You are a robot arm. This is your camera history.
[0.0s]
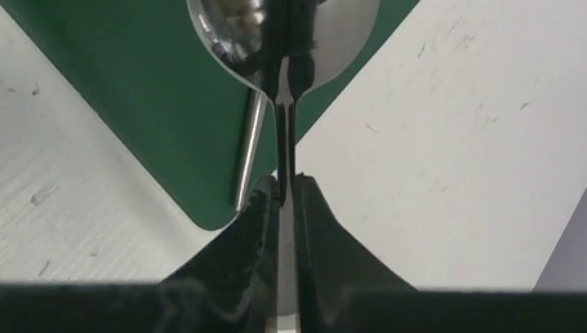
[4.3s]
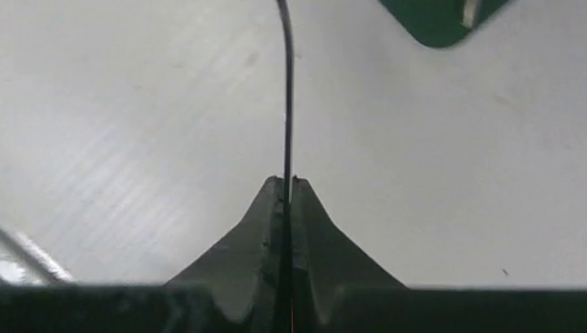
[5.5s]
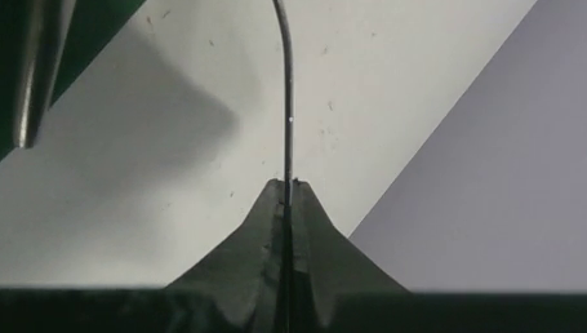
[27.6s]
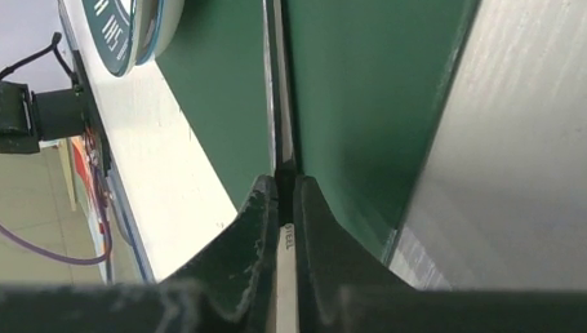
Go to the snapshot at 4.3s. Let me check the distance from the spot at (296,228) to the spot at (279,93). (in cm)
They're about 15.2 cm apart.
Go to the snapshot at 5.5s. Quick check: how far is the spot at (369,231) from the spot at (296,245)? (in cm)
Approximately 35.8 cm.
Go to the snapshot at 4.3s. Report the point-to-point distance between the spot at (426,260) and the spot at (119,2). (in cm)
About 18.8 cm, straight-line.
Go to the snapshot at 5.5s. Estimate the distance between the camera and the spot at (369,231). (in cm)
The depth is 44.8 cm.
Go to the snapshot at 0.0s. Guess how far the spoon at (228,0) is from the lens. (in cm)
The camera is 10.3 cm from the spoon at (228,0).
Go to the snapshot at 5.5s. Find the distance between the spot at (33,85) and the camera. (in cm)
About 8.9 cm from the camera.
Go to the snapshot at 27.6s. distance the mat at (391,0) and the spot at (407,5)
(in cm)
Roughly 0.5 cm in a straight line.
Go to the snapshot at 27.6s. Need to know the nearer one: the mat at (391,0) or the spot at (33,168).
It's the mat at (391,0).
